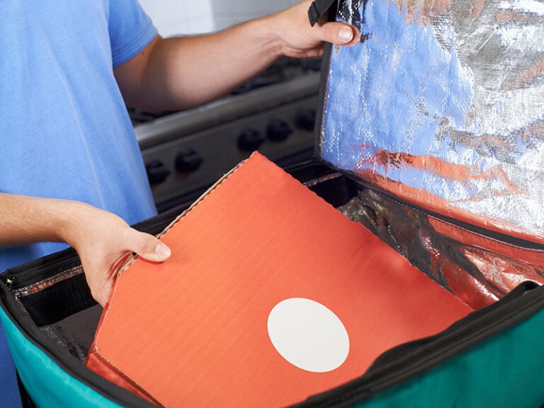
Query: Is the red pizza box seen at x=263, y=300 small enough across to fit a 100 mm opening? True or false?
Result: False.
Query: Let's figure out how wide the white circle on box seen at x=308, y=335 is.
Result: 82 mm or so.
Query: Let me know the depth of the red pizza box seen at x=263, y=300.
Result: 798 mm.
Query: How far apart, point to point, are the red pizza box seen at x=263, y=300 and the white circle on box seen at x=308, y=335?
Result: Just about 53 mm.
